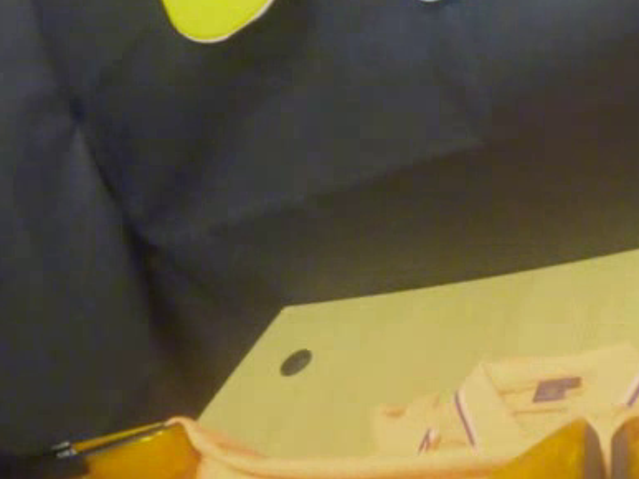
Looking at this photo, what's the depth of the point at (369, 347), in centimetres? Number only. 60.5
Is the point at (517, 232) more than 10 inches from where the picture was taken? Yes
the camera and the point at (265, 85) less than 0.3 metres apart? No
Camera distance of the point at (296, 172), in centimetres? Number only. 68.4
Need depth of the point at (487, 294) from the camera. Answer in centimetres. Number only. 55.9
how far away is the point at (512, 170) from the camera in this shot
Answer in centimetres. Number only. 50.9
